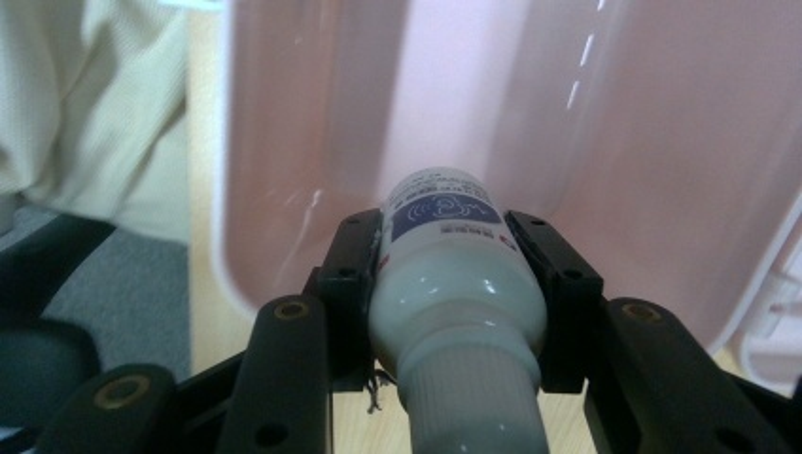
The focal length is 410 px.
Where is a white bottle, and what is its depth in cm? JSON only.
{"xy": [458, 307], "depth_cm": 6.8}
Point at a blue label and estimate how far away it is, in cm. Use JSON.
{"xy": [441, 207], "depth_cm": 8.7}
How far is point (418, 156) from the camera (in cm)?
23.1
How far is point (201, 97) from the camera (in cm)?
22.1
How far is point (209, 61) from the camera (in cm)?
21.4
